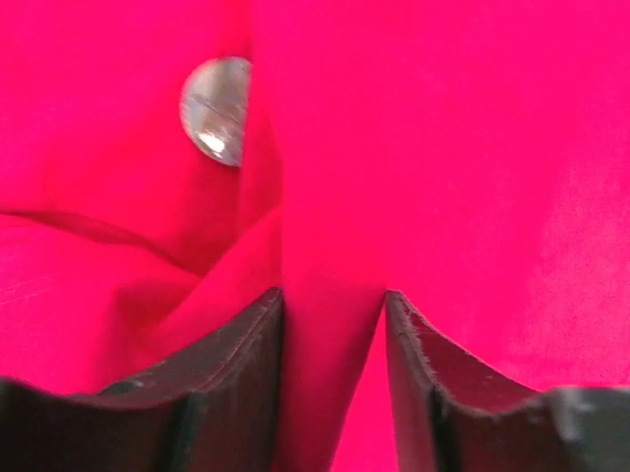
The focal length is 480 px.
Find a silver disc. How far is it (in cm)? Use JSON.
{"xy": [215, 109], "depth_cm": 19.4}
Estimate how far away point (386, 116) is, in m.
0.215
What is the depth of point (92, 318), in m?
0.164
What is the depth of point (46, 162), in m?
0.181
